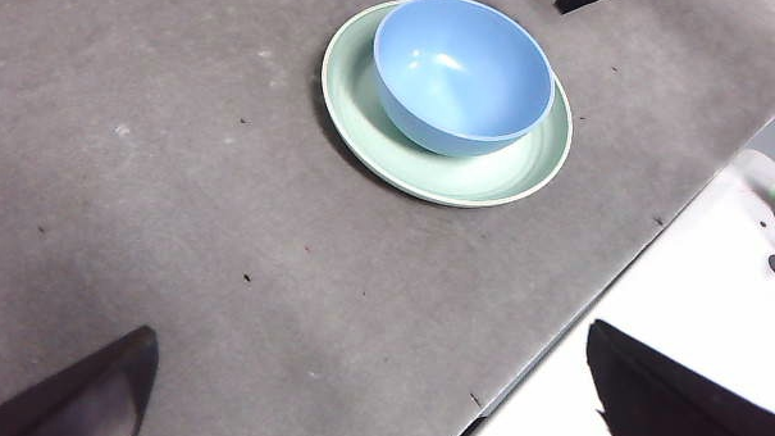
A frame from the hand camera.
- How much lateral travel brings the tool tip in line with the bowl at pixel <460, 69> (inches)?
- right by 2.7 inches
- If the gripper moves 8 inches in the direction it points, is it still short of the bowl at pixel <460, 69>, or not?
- yes
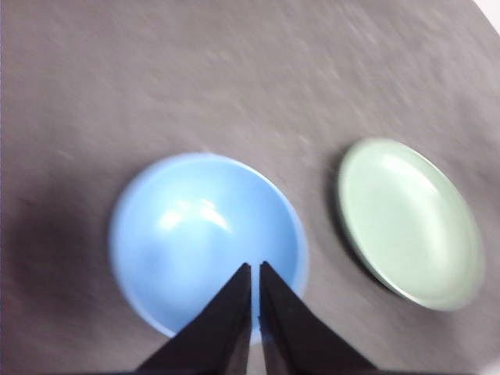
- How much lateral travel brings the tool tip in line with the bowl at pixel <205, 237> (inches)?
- left by 1.7 inches
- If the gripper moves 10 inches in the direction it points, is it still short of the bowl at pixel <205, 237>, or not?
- no
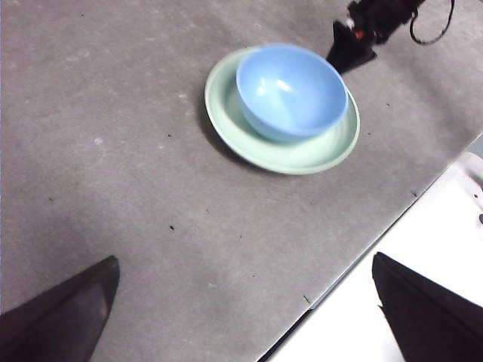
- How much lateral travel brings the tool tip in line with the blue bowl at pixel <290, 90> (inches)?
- right by 2.3 inches
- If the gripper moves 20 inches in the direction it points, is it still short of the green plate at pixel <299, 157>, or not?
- no
